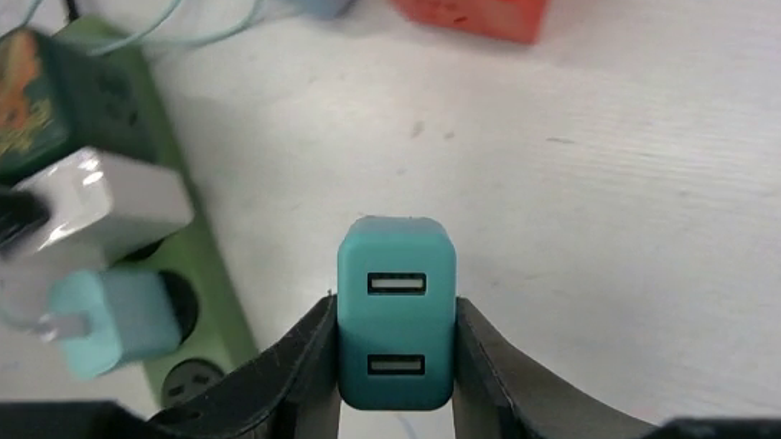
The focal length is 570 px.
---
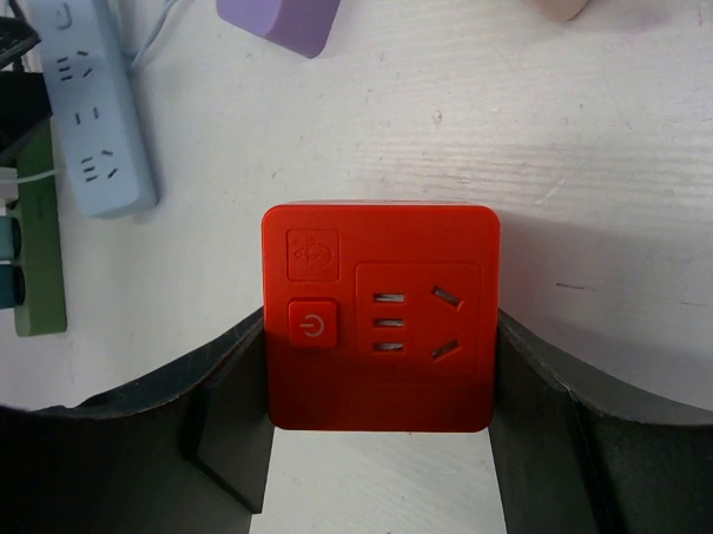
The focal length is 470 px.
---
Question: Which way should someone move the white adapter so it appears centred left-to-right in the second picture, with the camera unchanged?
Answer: Right.

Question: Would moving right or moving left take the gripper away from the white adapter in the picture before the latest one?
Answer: Right.

